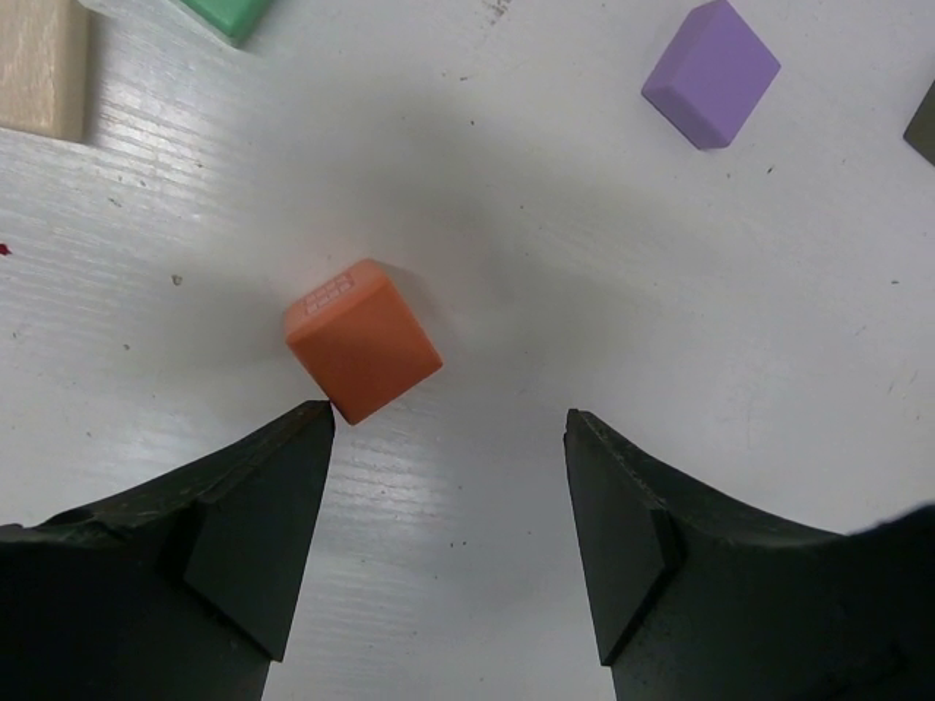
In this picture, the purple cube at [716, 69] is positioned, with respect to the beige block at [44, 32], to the right.
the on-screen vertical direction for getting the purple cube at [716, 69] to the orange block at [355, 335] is down
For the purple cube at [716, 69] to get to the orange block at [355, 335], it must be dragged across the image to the left.
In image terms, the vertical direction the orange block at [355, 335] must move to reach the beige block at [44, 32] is up.
